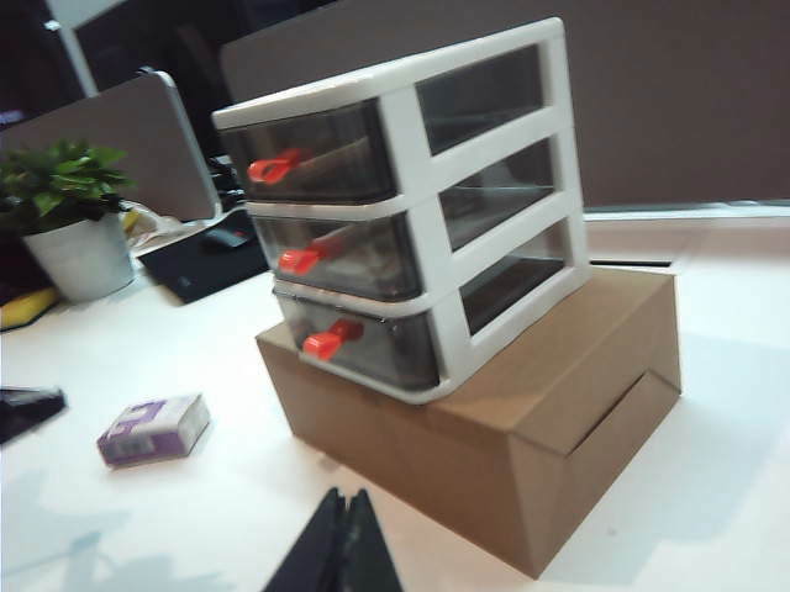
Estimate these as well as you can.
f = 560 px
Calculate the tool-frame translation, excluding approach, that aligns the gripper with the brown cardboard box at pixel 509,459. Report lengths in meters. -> In the end effector's frame, pointing the fingers straight at the brown cardboard box at pixel 509,459 calls for a shift of 0.056 m to the right and 0.121 m down.
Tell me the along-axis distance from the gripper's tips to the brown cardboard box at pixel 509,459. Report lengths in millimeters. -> Around 122 mm to go.
